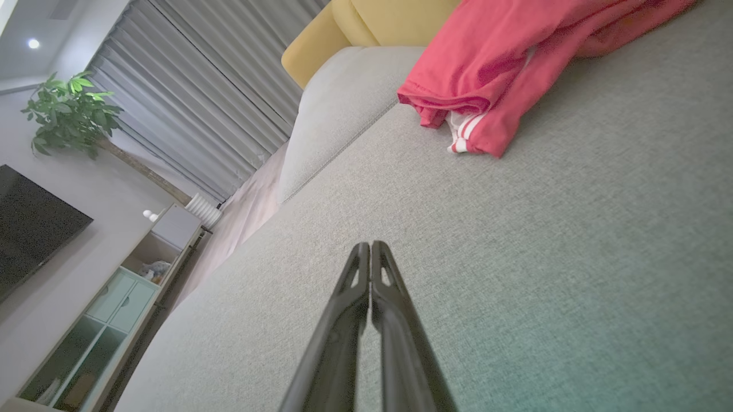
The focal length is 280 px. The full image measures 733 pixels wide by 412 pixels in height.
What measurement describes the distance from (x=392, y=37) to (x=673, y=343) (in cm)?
124.4

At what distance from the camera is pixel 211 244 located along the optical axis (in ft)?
9.178

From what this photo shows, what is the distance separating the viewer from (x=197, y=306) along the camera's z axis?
44.3 centimetres

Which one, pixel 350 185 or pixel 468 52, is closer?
pixel 468 52

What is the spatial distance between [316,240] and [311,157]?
0.437 meters

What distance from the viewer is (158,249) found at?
8.402 feet

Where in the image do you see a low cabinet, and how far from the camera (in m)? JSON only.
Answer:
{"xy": [114, 297], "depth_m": 1.889}

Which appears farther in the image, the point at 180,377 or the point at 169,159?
the point at 169,159

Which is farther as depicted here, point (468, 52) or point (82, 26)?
point (82, 26)

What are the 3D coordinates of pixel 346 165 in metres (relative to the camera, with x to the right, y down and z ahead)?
(-0.028, -0.085, 0.377)

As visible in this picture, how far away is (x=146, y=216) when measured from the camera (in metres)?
2.798

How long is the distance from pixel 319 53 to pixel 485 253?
284.3 cm

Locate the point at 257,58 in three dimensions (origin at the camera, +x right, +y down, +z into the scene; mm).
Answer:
(-1252, -1954, 3192)

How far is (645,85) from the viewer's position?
0.517 ft

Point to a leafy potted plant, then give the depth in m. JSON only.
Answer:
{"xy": [69, 111], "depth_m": 2.395}

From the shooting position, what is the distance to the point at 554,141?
0.580 feet

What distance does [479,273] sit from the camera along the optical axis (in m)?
0.160

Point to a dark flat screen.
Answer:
[28, 229]

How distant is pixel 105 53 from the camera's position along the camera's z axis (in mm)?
2904

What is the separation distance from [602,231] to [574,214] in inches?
0.62
